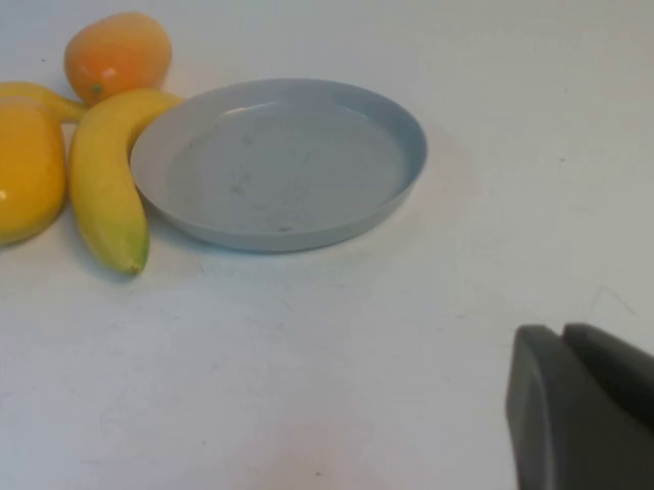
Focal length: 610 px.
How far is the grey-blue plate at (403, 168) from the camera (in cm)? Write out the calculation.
Physical size ≈ 16.5 cm
Opposite edges: (132, 165), (424, 165)
Size in the image = 424 - 132 = 292 px
Depth = focal length · physical size / size in the image = 610 · 16.5 / 292 = 34.5 cm
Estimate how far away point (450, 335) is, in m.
0.28
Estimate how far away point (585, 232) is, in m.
0.33
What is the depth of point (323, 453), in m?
0.23
